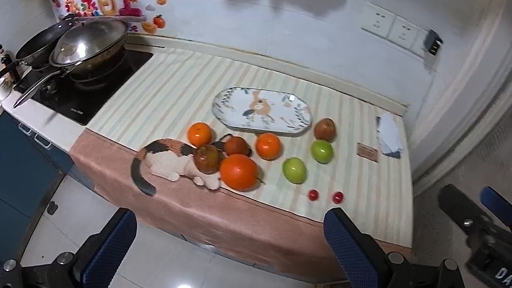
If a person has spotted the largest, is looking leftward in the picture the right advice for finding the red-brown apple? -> No
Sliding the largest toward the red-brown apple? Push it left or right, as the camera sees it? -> Right
